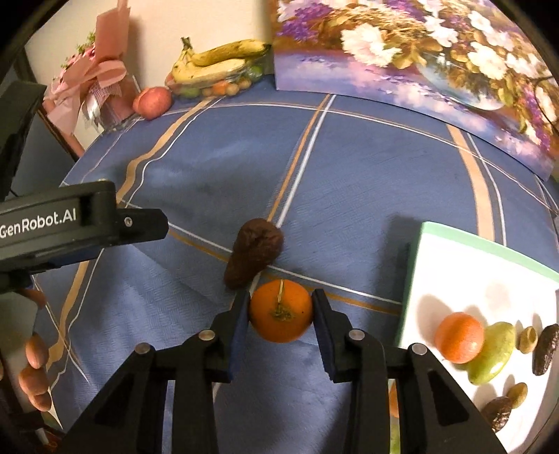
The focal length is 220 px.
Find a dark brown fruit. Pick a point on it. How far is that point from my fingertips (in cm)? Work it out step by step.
Where the fingertips would meet: pixel (280, 298), depth: about 12.9 cm
Dark brown fruit: pixel (259, 243), depth: about 14.2 cm
Ahead = object depth - fingertip depth = 14.2 - 12.9 = 1.3 cm
Right of the fingertips: about -1.4 cm
Down from the fingertips: about -3.4 cm
Straight-line distance = sqrt(ahead^2 + right^2 + down^2) = sqrt(1.3^2 + (-1.4)^2 + (-3.4)^2) = 3.9 cm
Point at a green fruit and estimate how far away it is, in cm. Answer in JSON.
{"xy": [255, 73], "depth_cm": 30.7}
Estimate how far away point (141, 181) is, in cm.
23.3
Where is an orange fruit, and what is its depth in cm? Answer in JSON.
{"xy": [280, 308], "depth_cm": 10.4}
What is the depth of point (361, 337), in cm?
7.5
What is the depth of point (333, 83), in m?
0.261
